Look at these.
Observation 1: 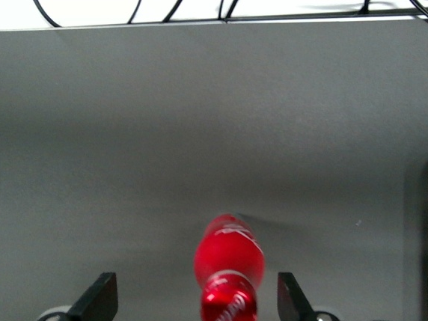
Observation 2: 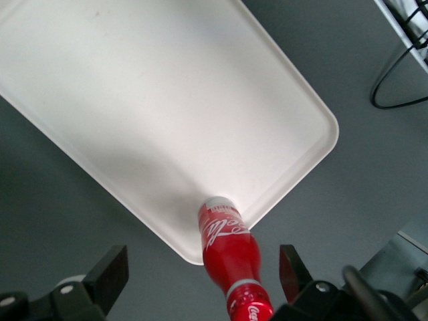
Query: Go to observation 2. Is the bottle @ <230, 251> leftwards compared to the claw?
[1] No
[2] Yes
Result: [1] No
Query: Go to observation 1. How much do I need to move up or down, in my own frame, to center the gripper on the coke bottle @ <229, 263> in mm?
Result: 7 millimetres up
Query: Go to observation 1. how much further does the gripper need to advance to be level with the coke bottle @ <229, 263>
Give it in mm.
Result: 5 millimetres
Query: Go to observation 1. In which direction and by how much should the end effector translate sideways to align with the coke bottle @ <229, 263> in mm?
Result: 19 millimetres to the right
